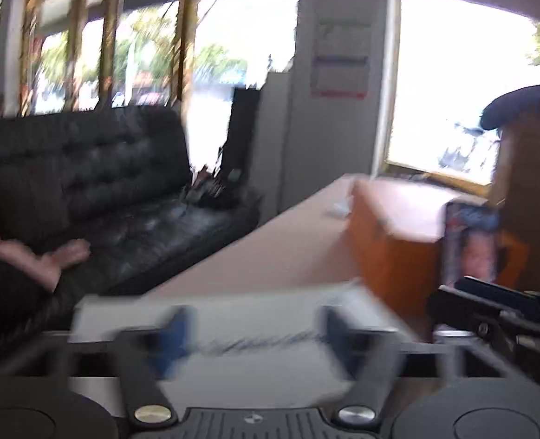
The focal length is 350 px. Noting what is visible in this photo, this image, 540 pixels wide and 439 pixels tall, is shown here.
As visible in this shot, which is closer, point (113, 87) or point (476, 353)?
point (476, 353)

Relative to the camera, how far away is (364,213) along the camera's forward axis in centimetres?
54.0

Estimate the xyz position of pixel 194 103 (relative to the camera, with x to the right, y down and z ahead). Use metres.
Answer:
(-0.601, -0.938, 2.653)

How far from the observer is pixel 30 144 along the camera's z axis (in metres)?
1.155

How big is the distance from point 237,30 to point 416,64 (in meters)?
1.844

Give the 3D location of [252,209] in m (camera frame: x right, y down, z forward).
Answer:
(-0.086, -0.052, 1.750)

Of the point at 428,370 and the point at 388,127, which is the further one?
the point at 388,127

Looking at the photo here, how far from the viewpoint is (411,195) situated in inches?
23.21

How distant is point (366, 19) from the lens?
149.9 cm

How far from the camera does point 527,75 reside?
8.648ft

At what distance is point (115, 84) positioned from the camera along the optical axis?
202.6cm

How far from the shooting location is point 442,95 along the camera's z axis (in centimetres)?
308.7

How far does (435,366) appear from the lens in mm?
80

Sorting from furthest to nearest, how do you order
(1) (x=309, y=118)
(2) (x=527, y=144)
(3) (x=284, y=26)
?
1. (3) (x=284, y=26)
2. (1) (x=309, y=118)
3. (2) (x=527, y=144)

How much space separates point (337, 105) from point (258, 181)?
0.734m

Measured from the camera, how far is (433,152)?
10.671ft

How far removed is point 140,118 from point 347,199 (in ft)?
4.350

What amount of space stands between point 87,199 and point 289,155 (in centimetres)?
108.6

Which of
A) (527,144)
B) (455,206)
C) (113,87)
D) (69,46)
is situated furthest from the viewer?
(69,46)

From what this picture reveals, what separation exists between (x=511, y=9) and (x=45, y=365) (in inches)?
162.31

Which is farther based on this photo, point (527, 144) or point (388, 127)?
point (388, 127)

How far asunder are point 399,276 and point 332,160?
148.4 centimetres

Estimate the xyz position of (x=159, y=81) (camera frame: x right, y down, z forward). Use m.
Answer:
(-0.932, -1.192, 2.714)
